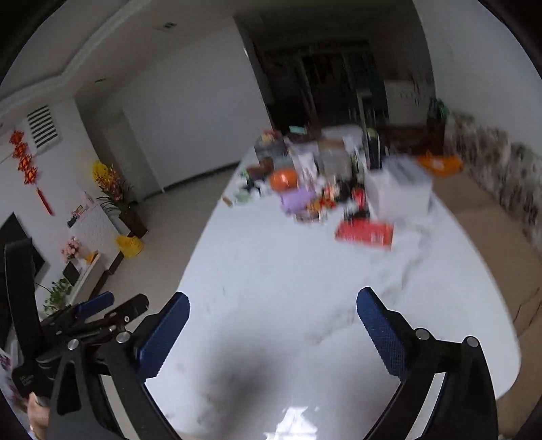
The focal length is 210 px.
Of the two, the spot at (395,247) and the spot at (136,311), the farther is the spot at (395,247).
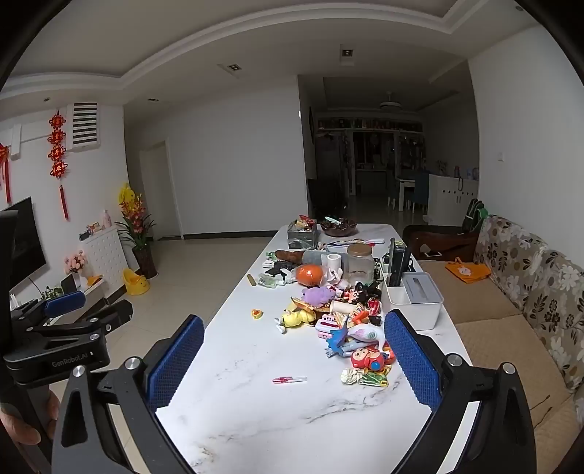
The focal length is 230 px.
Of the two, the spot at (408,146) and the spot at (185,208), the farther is the spot at (408,146).
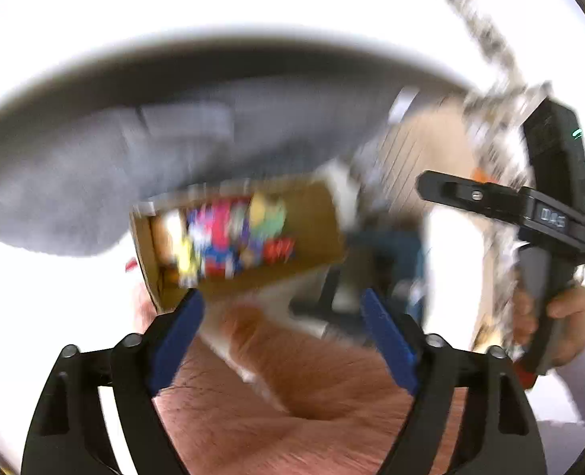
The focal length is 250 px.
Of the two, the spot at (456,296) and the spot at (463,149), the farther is the spot at (463,149).
